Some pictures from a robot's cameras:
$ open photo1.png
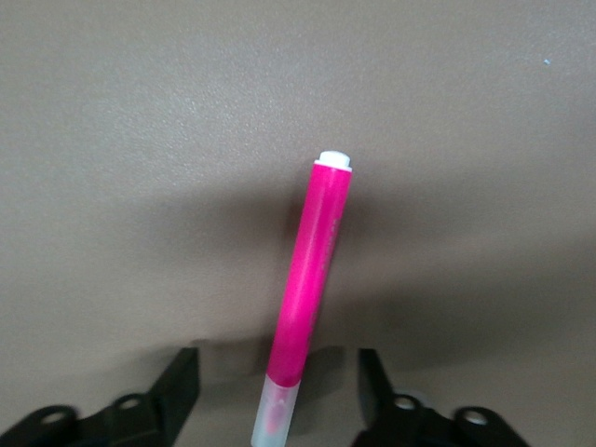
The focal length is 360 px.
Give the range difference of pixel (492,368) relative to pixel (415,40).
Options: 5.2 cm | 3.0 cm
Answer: 3.0 cm
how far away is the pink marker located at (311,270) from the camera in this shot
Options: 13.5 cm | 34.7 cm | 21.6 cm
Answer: 13.5 cm
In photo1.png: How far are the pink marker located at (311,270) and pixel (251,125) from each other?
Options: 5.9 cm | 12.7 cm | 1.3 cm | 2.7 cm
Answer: 5.9 cm
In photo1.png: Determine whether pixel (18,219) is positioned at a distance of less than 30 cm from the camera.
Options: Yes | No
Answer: Yes
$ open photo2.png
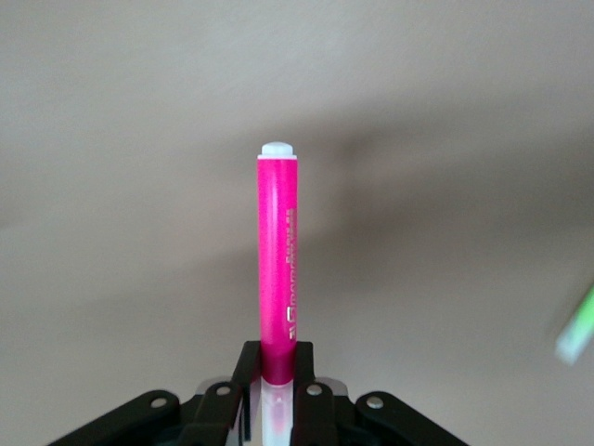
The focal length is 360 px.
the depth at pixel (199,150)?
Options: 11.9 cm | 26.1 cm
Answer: 26.1 cm
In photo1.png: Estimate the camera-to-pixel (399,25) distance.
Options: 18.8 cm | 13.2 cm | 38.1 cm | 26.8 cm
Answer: 13.2 cm
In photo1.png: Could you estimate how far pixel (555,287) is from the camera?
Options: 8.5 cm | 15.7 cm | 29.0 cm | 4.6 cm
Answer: 15.7 cm
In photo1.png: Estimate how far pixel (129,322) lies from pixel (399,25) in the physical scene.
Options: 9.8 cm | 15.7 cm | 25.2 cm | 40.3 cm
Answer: 15.7 cm
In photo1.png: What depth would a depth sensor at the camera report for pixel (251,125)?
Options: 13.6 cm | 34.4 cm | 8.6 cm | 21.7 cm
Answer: 13.6 cm
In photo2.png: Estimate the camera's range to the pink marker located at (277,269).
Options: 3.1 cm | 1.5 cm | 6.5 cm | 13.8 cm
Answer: 13.8 cm
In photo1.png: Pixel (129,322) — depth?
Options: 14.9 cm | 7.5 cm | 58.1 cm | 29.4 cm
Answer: 14.9 cm
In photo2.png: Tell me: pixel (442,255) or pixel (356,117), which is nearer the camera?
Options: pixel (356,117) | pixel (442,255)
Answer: pixel (356,117)
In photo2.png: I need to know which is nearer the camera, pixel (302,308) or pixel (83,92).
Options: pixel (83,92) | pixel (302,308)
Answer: pixel (83,92)
